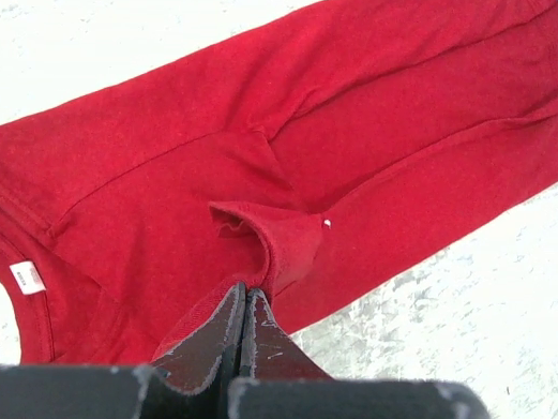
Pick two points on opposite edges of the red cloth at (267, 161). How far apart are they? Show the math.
True size ≈ 27.4 cm
Opposite edges: (222, 42), (326, 314)
Size in the image = √((326 − 222)² + (314 − 42)²) = 291 px
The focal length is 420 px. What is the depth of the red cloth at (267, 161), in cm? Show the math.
Distance = focal length × true size ÷ size in the image = 420 × 27.4 ÷ 291 = 39.5 cm
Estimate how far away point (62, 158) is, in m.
0.35
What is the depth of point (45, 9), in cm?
36.5
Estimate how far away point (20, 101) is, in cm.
35.5
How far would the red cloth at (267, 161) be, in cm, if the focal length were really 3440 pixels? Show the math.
Distance = focal length × true size ÷ size in the image = 3440 × 27.4 ÷ 291 = 323.9 cm
